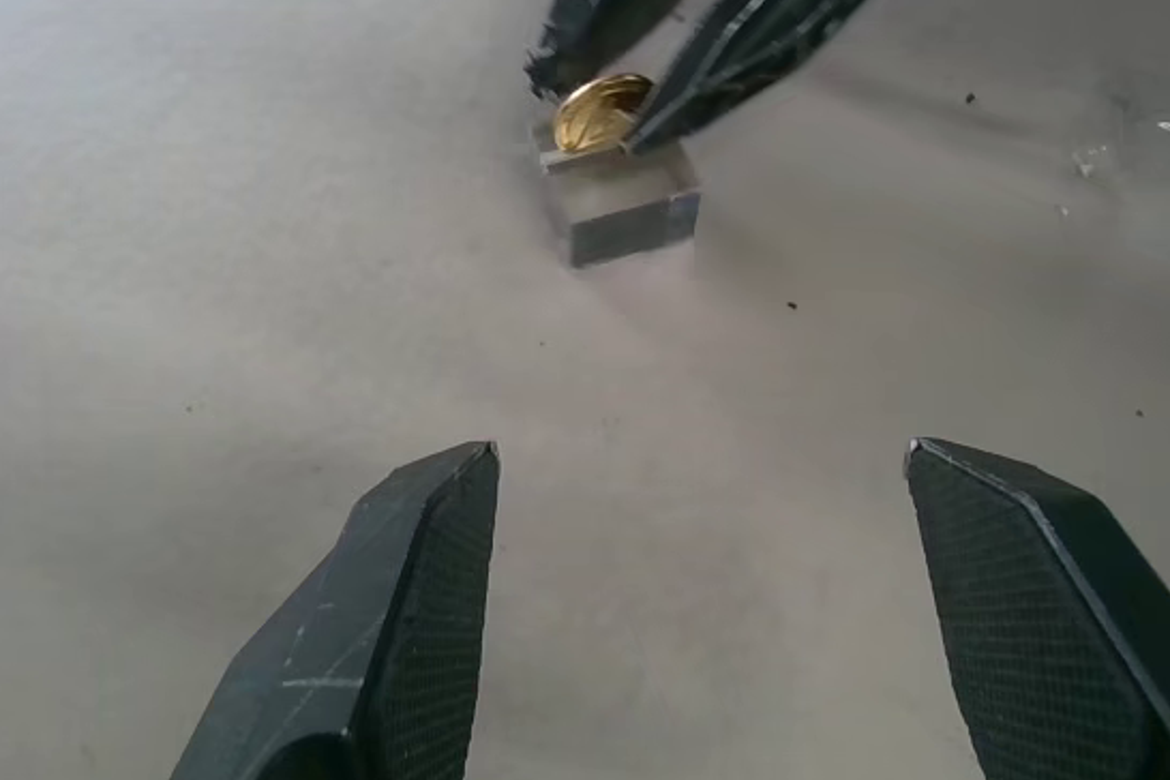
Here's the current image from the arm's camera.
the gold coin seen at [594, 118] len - 1.9 cm
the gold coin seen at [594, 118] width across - 1.3 cm
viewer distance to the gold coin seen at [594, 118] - 17.6 cm
